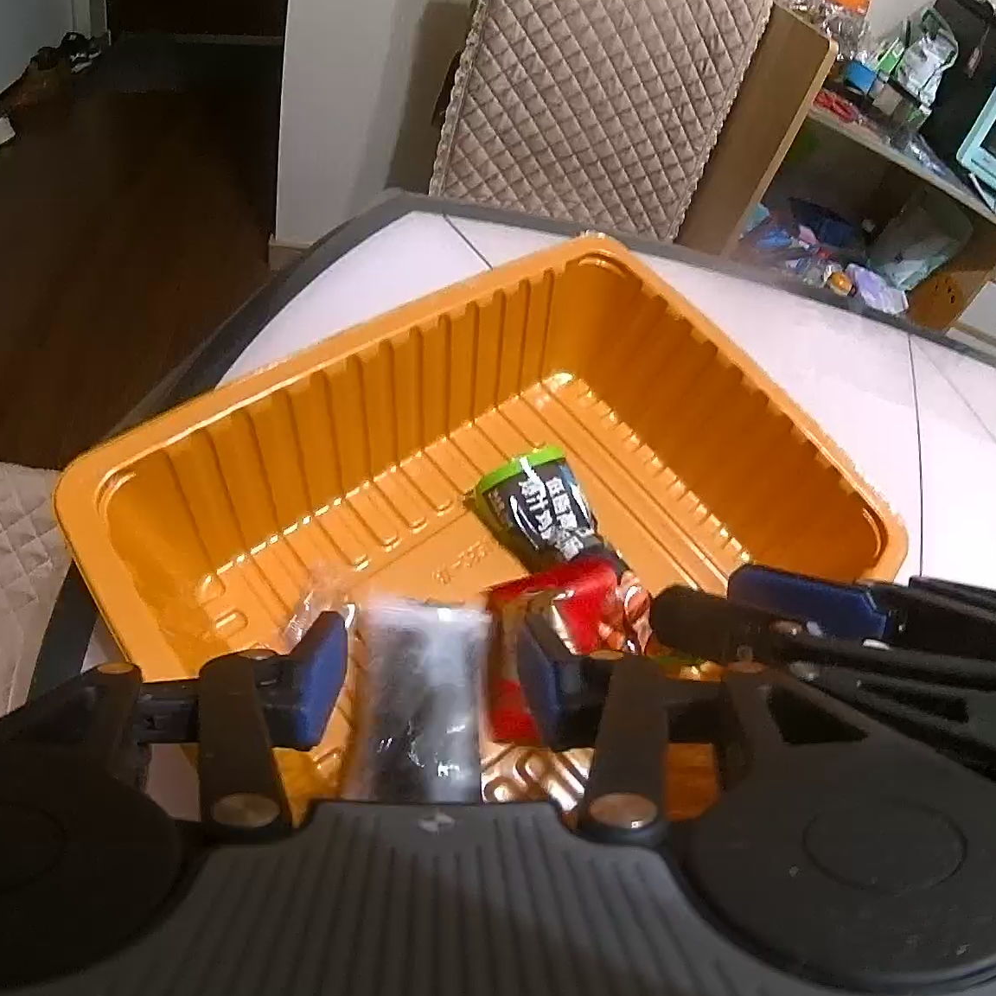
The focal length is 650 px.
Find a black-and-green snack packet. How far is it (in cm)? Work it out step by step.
Location: (539, 511)
Opposite edges: (508, 547), (588, 503)
Size in pixels = √((588 − 508)² + (547 − 503)²) = 91 px
Physical size ≈ 3.8 cm
Depth = focal length × physical size / size in pixels = 650 × 3.8 / 91 = 27.1 cm
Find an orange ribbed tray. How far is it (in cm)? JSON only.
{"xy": [296, 476], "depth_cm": 24.3}
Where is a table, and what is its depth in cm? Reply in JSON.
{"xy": [841, 355], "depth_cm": 41.4}
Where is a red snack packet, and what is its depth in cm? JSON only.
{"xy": [569, 606], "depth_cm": 22.7}
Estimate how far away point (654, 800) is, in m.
0.061
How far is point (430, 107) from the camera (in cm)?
111.5
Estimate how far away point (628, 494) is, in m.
0.296
